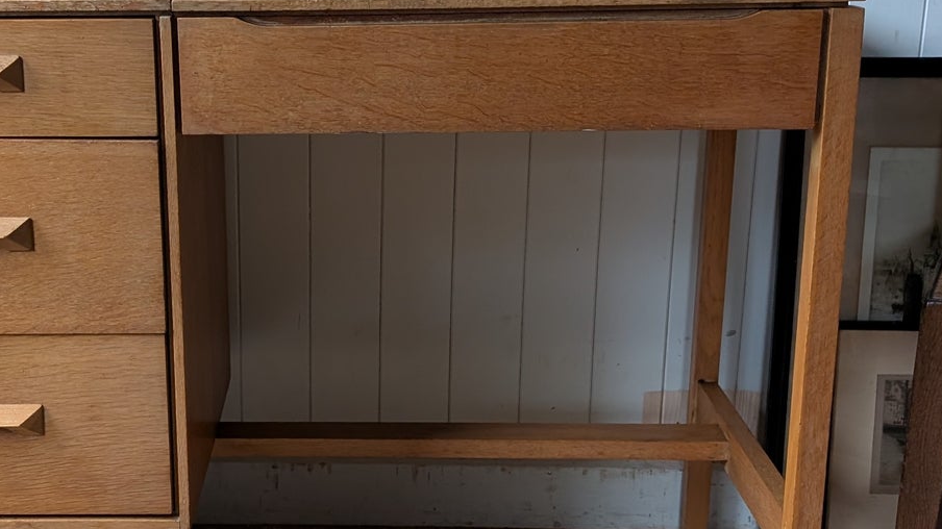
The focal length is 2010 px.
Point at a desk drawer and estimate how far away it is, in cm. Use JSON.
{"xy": [501, 73], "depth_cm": 188.5}
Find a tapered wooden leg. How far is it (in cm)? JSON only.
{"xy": [817, 364], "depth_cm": 196.4}
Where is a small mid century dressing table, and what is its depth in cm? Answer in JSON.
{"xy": [105, 222], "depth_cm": 193.2}
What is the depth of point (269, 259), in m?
2.47
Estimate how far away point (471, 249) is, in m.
2.46
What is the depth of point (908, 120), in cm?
233.8
